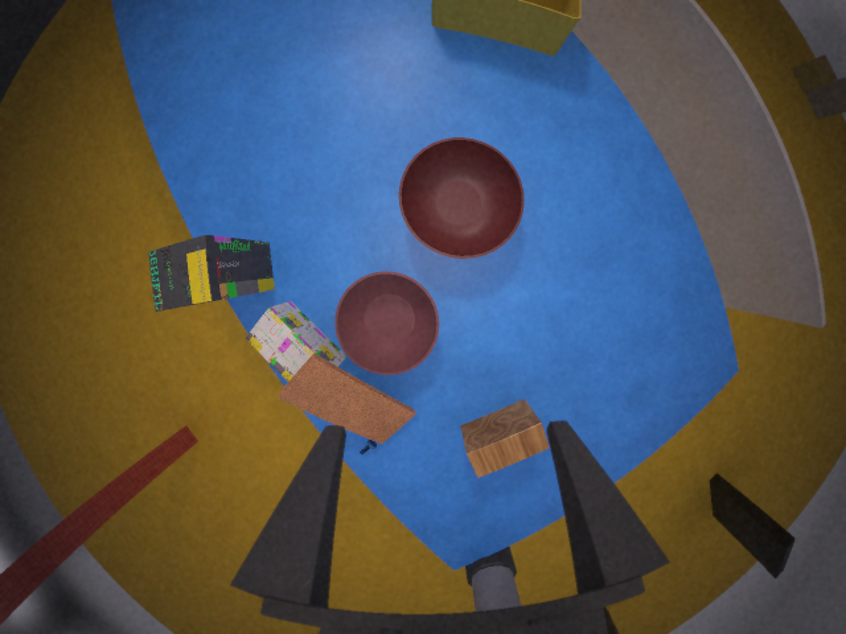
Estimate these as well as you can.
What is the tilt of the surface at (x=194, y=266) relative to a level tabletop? 0°
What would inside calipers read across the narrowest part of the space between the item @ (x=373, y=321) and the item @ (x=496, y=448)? 0.111 m
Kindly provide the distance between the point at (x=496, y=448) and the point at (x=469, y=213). 0.276 m
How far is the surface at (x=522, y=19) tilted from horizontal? 90°
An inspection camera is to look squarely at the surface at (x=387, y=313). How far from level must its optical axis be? 90°
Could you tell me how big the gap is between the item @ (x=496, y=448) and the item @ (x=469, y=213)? 0.196 m
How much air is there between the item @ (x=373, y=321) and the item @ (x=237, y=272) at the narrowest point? 0.096 m
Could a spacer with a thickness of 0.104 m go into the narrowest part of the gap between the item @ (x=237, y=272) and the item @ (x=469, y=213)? yep
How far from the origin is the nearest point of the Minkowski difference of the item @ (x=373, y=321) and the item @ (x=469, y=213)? 0.037 m
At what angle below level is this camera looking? 81°
